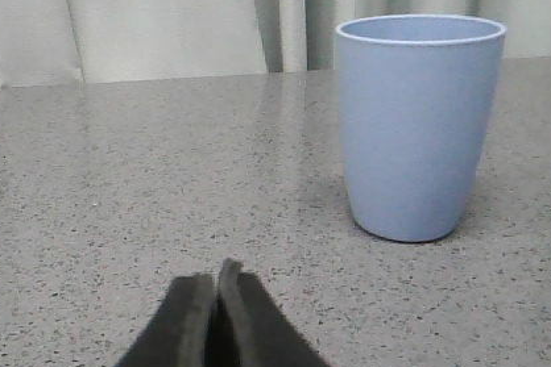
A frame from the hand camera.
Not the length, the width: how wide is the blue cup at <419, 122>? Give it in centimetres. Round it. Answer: roughly 7 centimetres
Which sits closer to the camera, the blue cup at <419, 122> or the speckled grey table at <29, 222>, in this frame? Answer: the blue cup
